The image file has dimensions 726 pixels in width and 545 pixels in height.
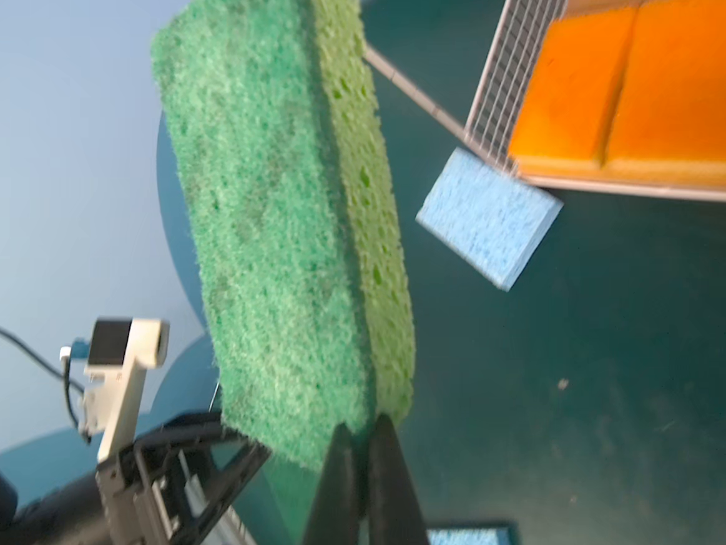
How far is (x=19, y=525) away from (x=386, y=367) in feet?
0.966

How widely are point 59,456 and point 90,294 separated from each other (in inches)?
8.31

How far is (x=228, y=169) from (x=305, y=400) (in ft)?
0.184

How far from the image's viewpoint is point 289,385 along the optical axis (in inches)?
4.21

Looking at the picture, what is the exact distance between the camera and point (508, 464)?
0.324 meters

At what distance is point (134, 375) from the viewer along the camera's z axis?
11.41 inches

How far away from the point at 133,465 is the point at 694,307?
34.2cm

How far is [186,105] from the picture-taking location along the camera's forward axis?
4.40 inches

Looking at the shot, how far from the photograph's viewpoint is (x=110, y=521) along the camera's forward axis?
246mm

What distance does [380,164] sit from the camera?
8.9 centimetres

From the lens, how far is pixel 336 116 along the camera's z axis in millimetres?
80

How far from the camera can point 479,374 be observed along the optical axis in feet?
1.166

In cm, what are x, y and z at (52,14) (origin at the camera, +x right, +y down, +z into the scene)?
(-42.3, -32.6, 51.7)

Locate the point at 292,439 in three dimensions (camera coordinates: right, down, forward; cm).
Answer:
(-1.8, 3.8, 11.2)

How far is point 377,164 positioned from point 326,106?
0.016 m

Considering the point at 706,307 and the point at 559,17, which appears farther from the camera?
the point at 559,17

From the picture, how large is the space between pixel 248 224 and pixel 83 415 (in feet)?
0.853

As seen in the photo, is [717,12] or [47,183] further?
[47,183]

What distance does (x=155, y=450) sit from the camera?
25.5cm

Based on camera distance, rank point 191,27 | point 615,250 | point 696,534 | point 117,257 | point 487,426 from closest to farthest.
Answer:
point 191,27 < point 696,534 < point 615,250 < point 487,426 < point 117,257

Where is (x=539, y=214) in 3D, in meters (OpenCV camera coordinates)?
(0.138, -0.044, 0.330)

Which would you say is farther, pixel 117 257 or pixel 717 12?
pixel 117 257

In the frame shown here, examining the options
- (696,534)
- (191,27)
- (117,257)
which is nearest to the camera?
(191,27)
